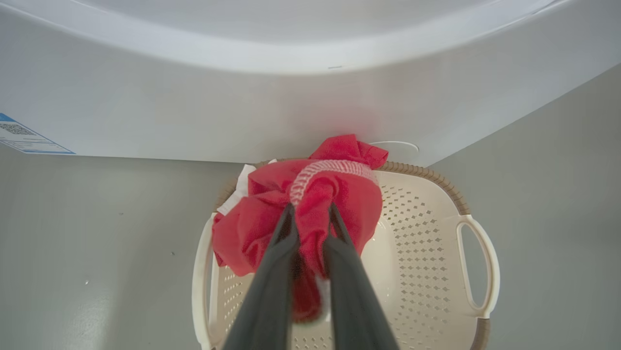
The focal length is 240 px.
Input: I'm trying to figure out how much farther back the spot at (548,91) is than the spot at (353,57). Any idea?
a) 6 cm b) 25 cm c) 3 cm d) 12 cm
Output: c
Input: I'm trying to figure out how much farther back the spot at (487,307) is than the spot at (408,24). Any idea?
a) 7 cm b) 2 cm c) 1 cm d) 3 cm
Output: a
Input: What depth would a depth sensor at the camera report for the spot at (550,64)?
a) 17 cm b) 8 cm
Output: a
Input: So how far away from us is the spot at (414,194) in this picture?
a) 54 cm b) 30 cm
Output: b
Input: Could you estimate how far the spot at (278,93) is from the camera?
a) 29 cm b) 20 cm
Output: b
